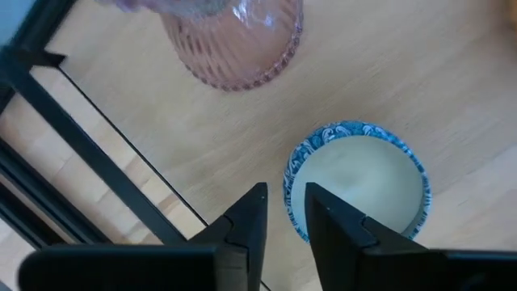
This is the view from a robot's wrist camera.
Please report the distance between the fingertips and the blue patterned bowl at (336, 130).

3.4 cm

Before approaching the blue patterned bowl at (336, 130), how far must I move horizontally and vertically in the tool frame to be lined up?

right: 2.1 cm and up: 2.5 cm

